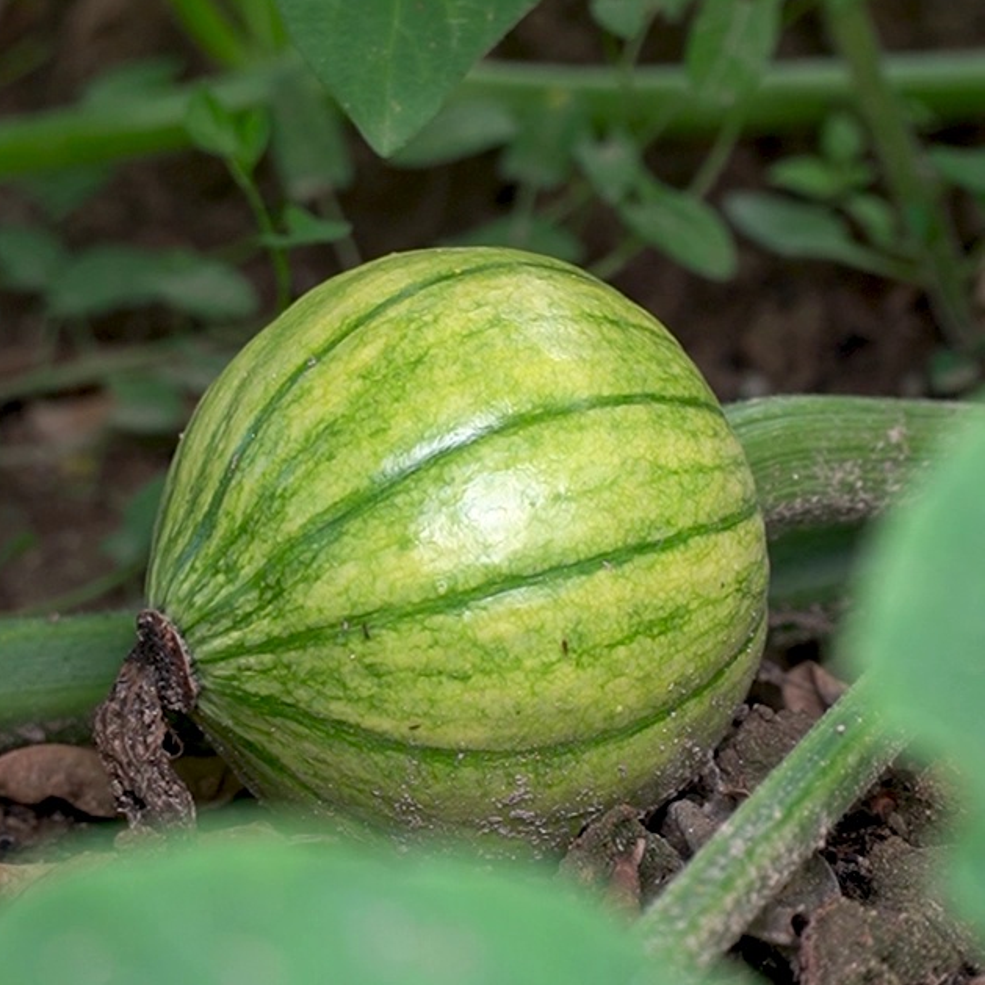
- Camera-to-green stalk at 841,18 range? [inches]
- Around 33.5 inches
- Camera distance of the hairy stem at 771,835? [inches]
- Around 21.5 inches
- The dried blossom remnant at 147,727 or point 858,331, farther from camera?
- Point 858,331
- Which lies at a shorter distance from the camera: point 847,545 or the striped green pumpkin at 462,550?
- The striped green pumpkin at 462,550
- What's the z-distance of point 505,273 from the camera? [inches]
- Around 25.1 inches
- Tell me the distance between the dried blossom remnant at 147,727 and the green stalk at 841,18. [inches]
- Around 12.8 inches
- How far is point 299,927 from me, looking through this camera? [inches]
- Around 17.1 inches
